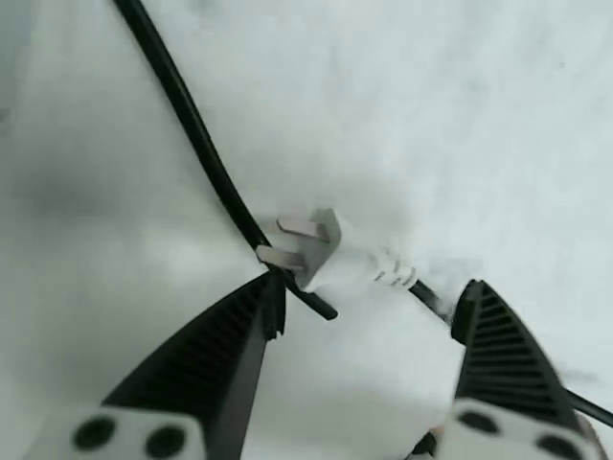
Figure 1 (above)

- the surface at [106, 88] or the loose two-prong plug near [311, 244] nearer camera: surface at [106, 88]
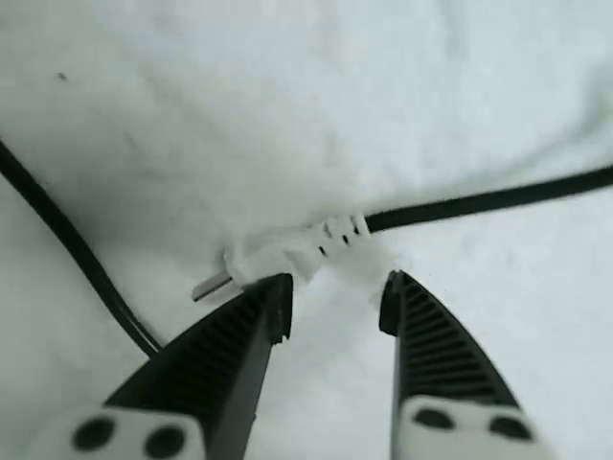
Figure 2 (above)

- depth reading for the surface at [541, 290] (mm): 126
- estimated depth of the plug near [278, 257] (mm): 121
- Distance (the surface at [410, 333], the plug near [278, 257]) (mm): 41
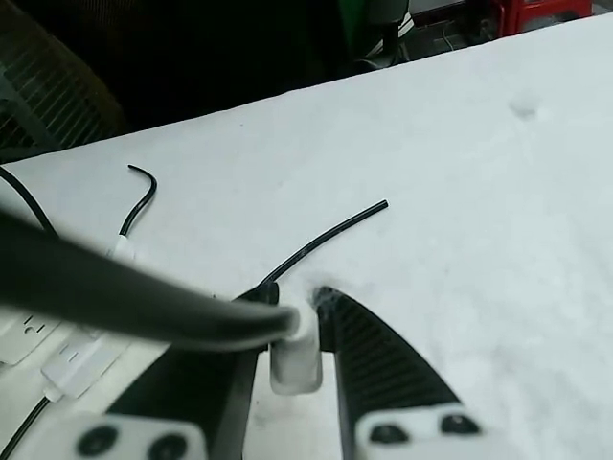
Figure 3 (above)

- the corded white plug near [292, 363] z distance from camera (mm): 119
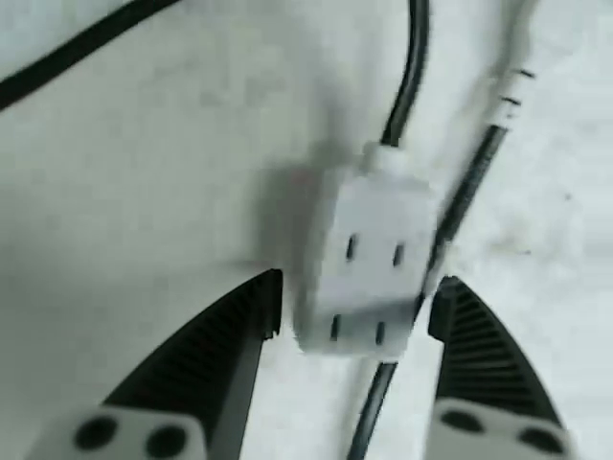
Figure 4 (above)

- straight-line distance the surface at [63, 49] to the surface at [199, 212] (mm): 59
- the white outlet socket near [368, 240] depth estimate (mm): 116
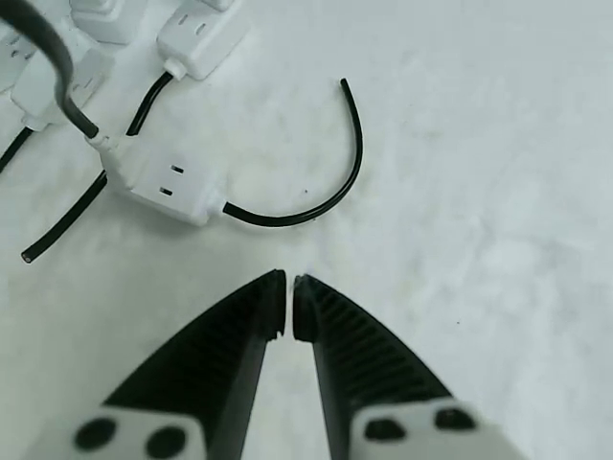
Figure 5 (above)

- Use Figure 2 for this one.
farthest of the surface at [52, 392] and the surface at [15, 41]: surface at [52, 392]
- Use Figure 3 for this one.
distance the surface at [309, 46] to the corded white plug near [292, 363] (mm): 514
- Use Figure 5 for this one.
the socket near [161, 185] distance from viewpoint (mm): 202
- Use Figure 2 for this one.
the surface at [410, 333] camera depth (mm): 102
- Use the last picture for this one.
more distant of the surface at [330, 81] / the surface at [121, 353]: surface at [330, 81]
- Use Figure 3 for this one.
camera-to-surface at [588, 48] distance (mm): 347
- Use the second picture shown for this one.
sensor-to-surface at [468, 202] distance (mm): 111
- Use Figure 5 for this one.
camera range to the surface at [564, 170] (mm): 207
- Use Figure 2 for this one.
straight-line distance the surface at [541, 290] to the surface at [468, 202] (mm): 39
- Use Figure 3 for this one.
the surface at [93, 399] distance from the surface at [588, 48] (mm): 441
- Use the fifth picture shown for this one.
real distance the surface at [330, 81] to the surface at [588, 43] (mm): 136
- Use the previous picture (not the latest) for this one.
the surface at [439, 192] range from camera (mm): 130
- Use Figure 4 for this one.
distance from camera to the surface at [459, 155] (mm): 129
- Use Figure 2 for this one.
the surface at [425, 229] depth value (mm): 116
